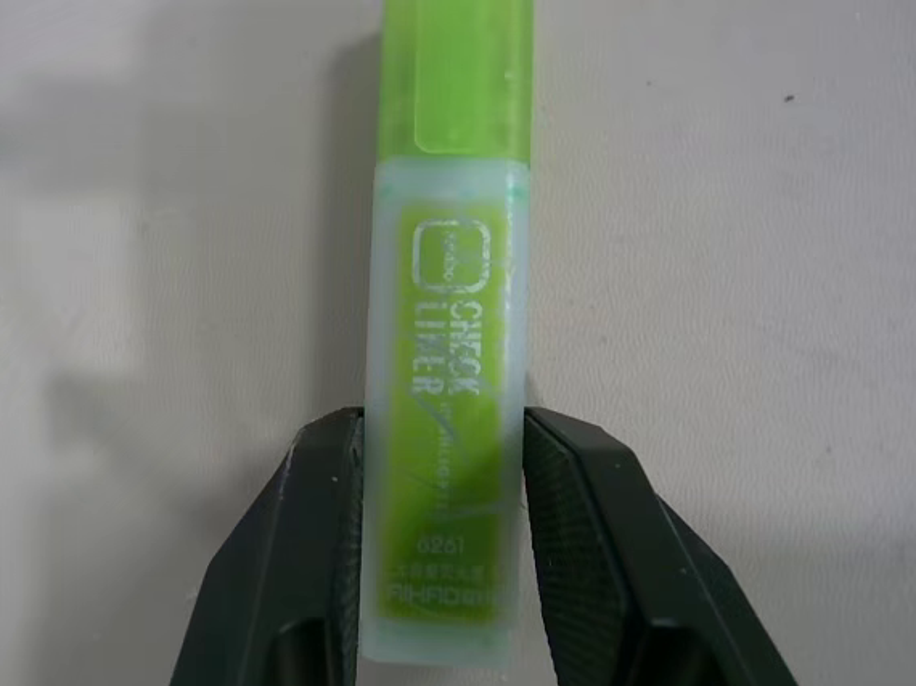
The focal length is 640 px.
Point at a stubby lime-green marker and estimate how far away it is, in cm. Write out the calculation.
Location: (445, 357)
Edges: (370, 328), (524, 333)
Apparent size = sqrt((524 - 370)^2 + (333 - 328)^2) = 154 px
Actual size: about 2.3 cm
Distance = focal length * actual size / apparent size = 640 * 2.3 / 154 = 9.6 cm
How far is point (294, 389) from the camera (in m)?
0.11
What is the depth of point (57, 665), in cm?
11.4
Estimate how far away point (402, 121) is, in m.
0.09
